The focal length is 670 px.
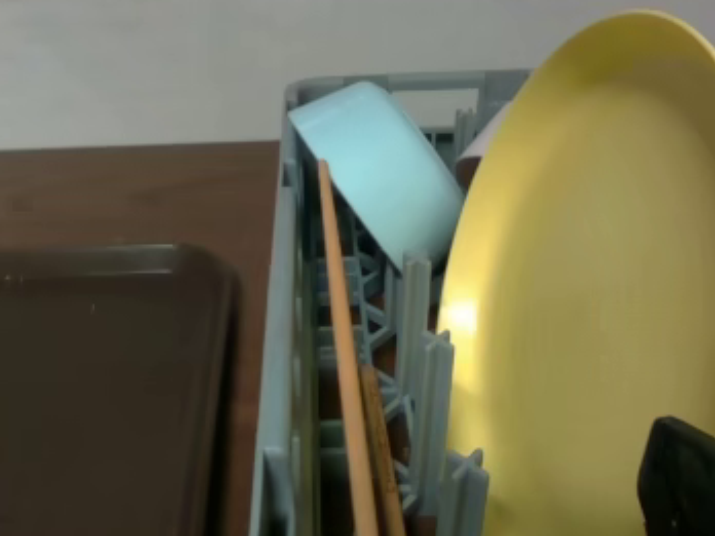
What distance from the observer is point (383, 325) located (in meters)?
0.366

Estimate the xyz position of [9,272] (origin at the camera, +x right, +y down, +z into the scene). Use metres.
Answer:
(-0.226, 0.003, 0.415)

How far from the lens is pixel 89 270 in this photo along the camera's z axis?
1.378 feet

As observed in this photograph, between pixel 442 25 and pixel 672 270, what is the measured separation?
40.7 centimetres

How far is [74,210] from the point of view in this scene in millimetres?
490

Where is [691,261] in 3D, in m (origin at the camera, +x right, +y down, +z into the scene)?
(0.095, -0.002, 0.199)

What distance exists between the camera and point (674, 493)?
0.091 m

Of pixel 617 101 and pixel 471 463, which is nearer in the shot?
pixel 471 463

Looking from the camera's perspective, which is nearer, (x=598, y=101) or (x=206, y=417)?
(x=598, y=101)

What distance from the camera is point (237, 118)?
0.584 m

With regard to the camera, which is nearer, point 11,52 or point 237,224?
point 237,224

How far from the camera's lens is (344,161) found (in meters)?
0.315

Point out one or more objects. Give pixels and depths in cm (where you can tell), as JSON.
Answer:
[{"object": "plate", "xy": [613, 304], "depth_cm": 22.9}, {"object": "chopsticks", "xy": [356, 426]}]

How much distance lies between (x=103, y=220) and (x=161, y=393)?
0.642 ft

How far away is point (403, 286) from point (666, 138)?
0.377 ft

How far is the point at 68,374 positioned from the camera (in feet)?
1.127

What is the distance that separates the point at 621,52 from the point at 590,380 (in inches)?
4.26

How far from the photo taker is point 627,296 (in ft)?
0.735
